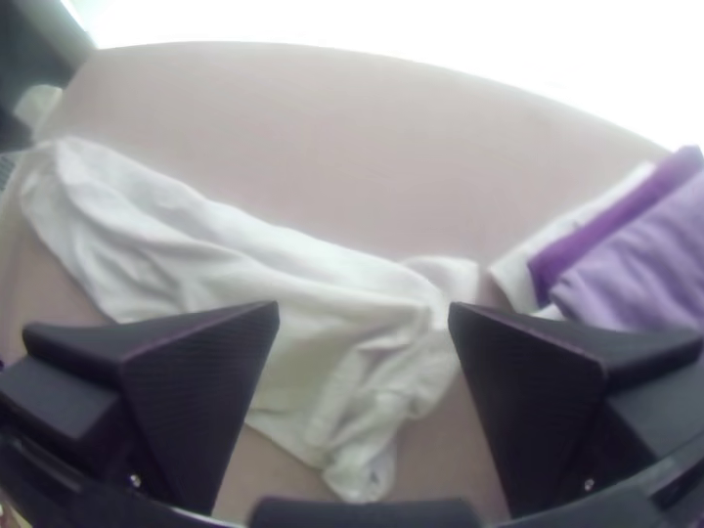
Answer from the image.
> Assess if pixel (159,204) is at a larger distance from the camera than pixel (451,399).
yes
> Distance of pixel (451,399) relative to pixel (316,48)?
I get 39.1 cm.
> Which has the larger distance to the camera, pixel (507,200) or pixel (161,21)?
Farther: pixel (161,21)
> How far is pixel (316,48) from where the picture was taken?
It's roughly 33.9 cm from the lens.
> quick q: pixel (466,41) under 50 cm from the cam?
yes
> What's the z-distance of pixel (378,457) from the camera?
Around 22.4 cm.
